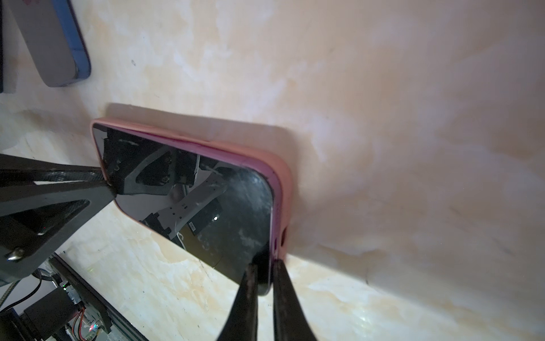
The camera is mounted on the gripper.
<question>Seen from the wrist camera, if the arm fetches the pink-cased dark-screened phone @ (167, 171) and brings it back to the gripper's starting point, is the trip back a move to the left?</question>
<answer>no</answer>
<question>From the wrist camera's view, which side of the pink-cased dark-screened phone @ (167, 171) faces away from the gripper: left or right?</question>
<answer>left</answer>
